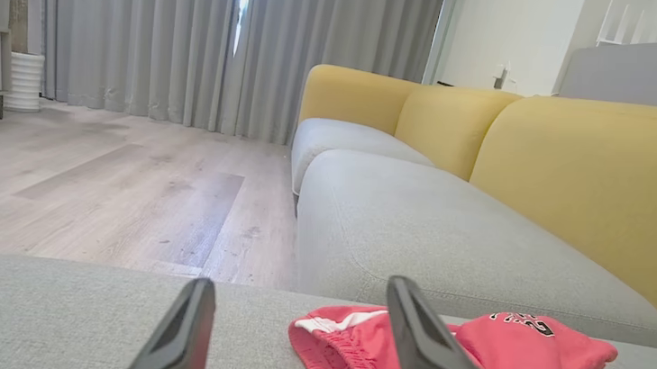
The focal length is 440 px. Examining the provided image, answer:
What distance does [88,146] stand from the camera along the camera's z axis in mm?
2313

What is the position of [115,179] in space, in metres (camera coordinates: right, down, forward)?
(-0.914, -0.024, 1.861)

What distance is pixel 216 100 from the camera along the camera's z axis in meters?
3.633

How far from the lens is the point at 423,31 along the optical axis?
3671 mm

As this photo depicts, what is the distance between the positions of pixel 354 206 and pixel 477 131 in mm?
1017

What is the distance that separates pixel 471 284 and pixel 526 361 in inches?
14.00

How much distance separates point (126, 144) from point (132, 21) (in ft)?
4.571

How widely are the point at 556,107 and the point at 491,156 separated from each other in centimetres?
27.7

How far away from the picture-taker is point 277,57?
11.843 ft

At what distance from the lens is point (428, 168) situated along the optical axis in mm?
1570

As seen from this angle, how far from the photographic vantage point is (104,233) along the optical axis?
51.85 inches

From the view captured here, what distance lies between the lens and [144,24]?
3474 millimetres

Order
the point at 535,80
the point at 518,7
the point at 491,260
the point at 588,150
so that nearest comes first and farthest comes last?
the point at 491,260 < the point at 588,150 < the point at 535,80 < the point at 518,7

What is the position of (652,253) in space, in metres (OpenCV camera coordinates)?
(0.602, 0.129, 0.837)

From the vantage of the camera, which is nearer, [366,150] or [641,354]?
[641,354]

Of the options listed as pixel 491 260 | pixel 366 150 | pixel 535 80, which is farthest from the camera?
pixel 535 80

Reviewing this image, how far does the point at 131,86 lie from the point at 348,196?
313.1cm

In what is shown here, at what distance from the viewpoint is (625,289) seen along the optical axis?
0.757 m

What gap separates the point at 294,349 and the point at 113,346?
0.128 meters

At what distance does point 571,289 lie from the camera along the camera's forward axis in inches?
27.07

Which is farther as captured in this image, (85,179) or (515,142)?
(85,179)

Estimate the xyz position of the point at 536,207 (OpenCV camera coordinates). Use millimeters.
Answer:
(566, 66, 1246)

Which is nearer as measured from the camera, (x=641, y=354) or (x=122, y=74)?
(x=641, y=354)
